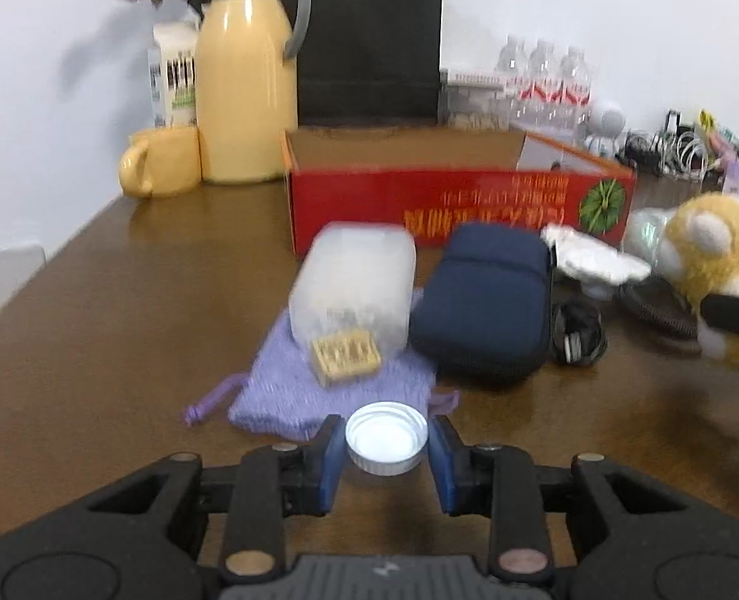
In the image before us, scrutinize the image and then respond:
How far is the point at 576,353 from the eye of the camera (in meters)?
0.239

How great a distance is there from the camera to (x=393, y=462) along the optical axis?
132 millimetres

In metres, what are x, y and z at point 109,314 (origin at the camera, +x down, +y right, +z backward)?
(0.009, -0.184, -0.294)

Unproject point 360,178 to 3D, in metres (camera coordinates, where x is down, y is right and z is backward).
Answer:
(-0.091, -0.007, -0.341)

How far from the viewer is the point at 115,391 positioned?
0.733ft

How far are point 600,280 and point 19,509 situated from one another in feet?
1.239

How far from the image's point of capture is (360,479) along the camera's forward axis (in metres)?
0.181

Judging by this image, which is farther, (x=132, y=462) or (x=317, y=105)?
(x=317, y=105)

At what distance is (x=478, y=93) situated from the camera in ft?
2.189

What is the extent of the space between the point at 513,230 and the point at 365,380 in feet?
0.500

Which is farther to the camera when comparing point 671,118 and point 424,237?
point 671,118

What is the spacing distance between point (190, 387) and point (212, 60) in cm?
45.6

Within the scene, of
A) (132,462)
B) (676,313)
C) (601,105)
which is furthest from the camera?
(601,105)

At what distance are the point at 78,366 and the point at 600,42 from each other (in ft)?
3.240

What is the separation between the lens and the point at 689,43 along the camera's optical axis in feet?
2.431

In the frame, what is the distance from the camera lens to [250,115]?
1.783ft

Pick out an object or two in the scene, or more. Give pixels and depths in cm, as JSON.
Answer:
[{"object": "white lid", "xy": [386, 437], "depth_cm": 13.9}, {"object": "seemingly empty red cardboard box", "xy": [454, 201], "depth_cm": 36.6}]

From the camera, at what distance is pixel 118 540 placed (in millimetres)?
58
